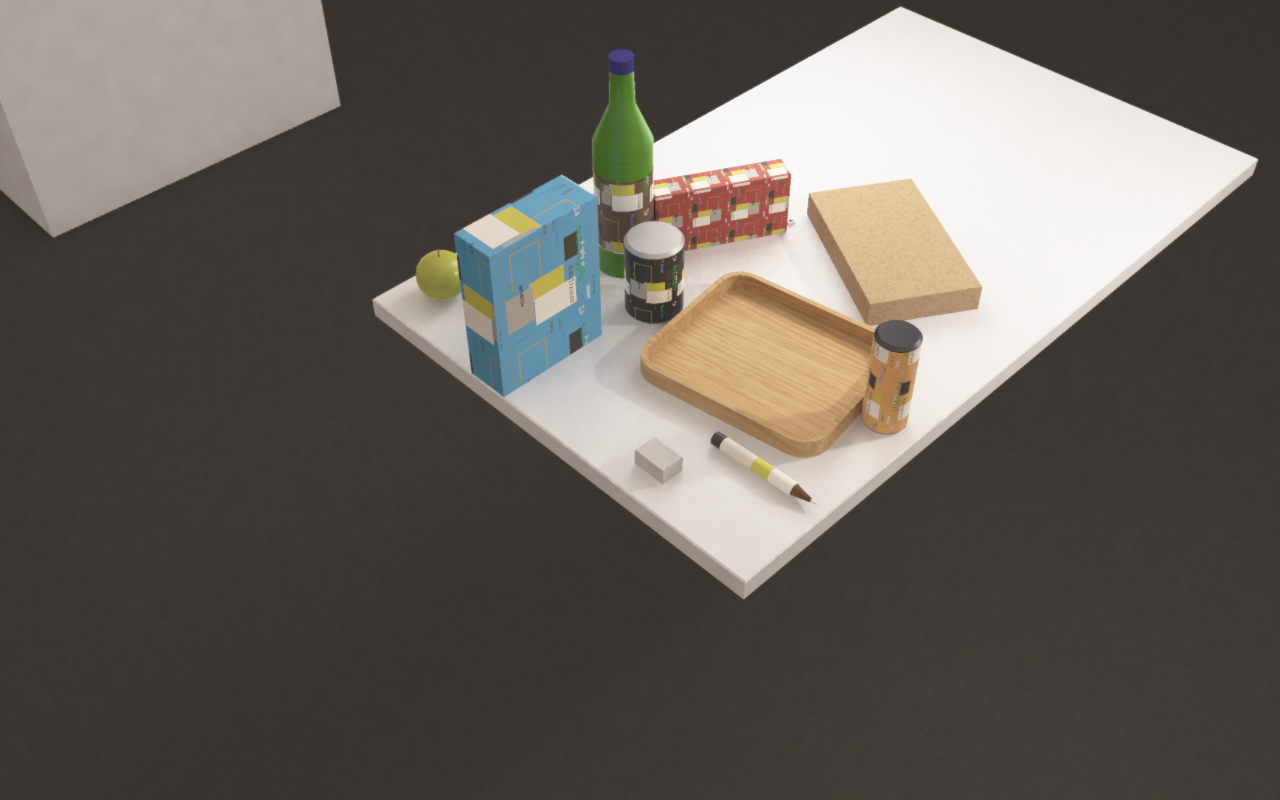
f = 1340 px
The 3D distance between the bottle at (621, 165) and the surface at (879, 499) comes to 95 centimeters.
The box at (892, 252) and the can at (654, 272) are 33 centimeters apart.
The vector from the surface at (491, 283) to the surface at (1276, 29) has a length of 287 centimeters.
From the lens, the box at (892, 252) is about 172 centimeters away.
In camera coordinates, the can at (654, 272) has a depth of 161 centimeters.
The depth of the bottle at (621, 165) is 162 centimeters.
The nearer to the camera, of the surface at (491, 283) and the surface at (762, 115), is the surface at (491, 283).
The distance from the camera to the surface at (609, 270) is 174 centimeters.
